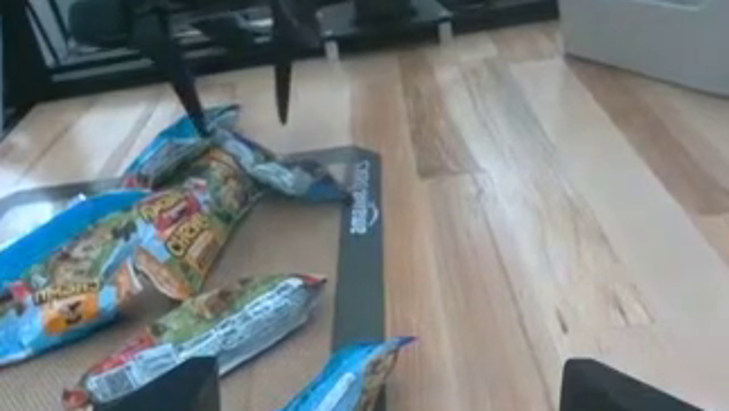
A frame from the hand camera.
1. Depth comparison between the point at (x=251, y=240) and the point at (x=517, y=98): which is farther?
The point at (x=517, y=98).
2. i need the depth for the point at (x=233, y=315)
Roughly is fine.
33 cm.
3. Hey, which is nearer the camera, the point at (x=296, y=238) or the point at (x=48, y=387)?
The point at (x=48, y=387).
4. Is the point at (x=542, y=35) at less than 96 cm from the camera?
Yes.
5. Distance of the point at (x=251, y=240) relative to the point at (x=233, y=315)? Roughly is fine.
10 cm.
